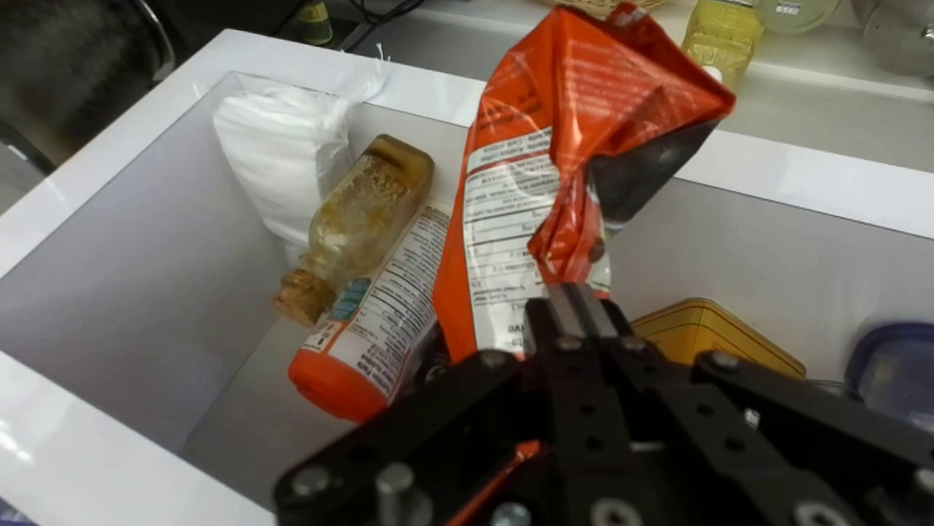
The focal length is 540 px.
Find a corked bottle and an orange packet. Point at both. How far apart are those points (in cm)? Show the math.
Corked bottle: pixel (368, 209), depth ≈ 30.3 cm
Orange packet: pixel (598, 86), depth ≈ 16.6 cm
Gap in the image plane ≈ 10.0 cm
Depth gap = 30.3 − 16.6 = 13.7 cm
Distance = √(gap in the image plane² + depth gap²) = √(10.0² + 13.7²) = 17.0 cm
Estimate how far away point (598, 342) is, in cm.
13.6
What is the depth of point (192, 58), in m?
0.369
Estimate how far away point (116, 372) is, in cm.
33.7
